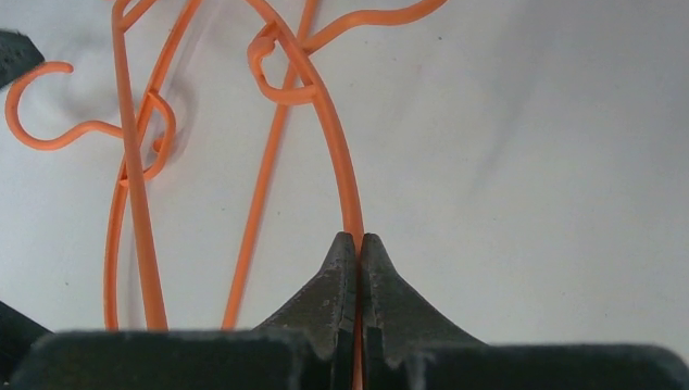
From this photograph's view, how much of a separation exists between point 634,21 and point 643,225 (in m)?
0.127

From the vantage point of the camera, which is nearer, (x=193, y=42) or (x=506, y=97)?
(x=506, y=97)

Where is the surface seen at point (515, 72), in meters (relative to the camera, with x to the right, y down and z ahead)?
(0.108, -0.077, 0.289)

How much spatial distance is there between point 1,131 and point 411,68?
0.297 meters

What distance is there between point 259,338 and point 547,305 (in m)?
0.268

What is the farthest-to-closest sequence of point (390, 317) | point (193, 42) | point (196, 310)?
point (193, 42)
point (196, 310)
point (390, 317)

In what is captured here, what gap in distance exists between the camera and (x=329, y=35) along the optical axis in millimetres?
308

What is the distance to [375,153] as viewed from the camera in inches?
11.68

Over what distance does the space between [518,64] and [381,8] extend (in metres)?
0.097

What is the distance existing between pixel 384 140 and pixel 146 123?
160 millimetres

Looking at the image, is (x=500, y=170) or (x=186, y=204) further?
(x=186, y=204)

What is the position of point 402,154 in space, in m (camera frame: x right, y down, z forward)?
(0.037, -0.025, 0.294)

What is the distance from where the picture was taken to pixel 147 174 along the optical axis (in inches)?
12.30

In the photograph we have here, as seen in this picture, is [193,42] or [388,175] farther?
[193,42]

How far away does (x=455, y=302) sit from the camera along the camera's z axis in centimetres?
27.5

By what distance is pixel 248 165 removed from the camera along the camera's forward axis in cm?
31.0

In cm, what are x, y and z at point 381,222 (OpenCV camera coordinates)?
(2.3, 1.7, 29.0)

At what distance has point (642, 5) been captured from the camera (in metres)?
0.281

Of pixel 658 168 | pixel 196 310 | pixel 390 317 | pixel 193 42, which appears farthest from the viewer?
pixel 193 42

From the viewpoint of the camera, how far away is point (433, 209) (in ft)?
0.936

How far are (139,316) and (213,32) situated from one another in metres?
0.198

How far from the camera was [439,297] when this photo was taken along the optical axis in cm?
27.7

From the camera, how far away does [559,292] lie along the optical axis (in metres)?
0.266
